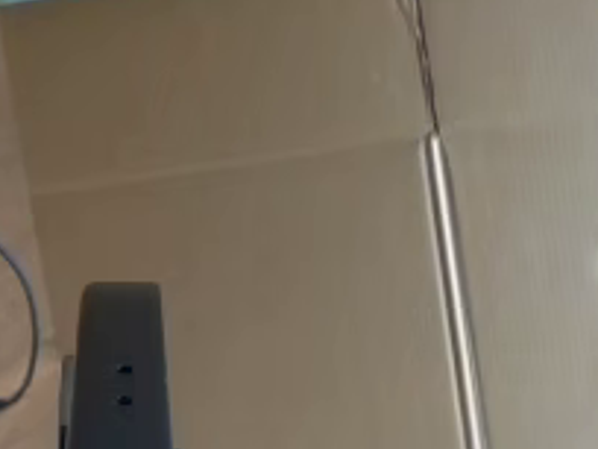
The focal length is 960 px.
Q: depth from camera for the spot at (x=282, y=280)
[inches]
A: 41.2
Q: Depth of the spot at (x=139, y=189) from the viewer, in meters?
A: 1.042
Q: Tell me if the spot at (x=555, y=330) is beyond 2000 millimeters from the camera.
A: No.
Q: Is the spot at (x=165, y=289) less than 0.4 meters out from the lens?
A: No.
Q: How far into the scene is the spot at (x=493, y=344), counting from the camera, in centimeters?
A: 104.2
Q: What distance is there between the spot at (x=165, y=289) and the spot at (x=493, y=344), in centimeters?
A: 35.0
